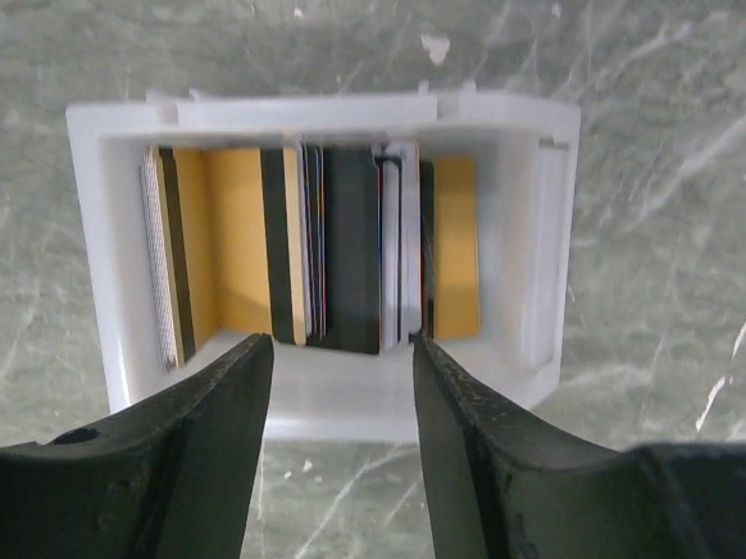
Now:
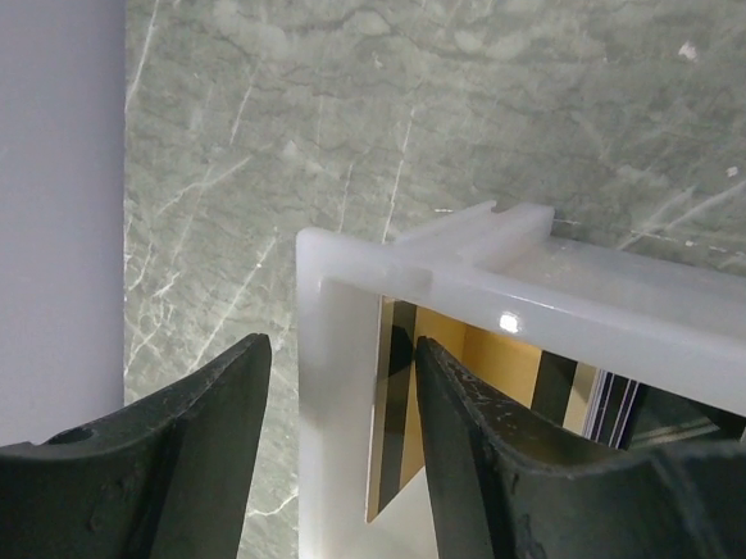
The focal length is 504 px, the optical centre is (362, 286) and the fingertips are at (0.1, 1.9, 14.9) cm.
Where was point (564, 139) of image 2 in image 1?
[243, 73]
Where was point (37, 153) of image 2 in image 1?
out of view
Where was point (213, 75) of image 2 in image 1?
out of view
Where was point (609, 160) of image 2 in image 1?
[273, 83]
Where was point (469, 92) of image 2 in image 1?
[171, 50]
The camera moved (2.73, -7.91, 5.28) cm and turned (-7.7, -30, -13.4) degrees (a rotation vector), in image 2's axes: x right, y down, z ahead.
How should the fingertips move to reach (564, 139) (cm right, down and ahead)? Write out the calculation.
Same point in image 1: (243, 73)
Lens distortion: small
With the camera's turn undone = (243, 73) rotated by (7.7, 30, 13.4) degrees = (582, -16)
Shift in y = -16 - 139 = -155 px
Pixels from centre = -16 - 286 = -302 px
Depth = (focal length * move down - pixels from centre * move ahead) / shift = (504 * (-7.91) - (-302) * 5.28) / (-155) = (-3986.64 - (-1594.56)) / (-155) = -2392.08 / (-155) = 15.4 cm
Right of the camera = (x - centre x) * depth / focal length = (564 - 362) * 15.4 / 504 = 6.2 cm
Down from the camera = (y - centre y) * depth / focal length = (139 - 286) * 15.4 / 504 = -4.5 cm
Offset = (right, down, depth) - fingertips = (6.2, -4.5, 15.4) - (0.1, 1.9, 14.9) = (6.1, -6.4, 0.5) cm
If I closed now, would that point be between the fingertips? no
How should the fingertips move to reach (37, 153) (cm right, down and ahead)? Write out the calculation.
Same point in image 1: out of view, so can't triangulate
Depth ≈ 28.9 cm
Right of the camera ≈ -18.9 cm
Down from the camera ≈ -7.8 cm
Offset = (right, down, depth) - fingertips = (-18.9, -7.8, 28.9) - (0.1, 1.9, 14.9) = (-19.0, -9.7, 14.0) cm
If I closed now, would that point be between the fingertips? no
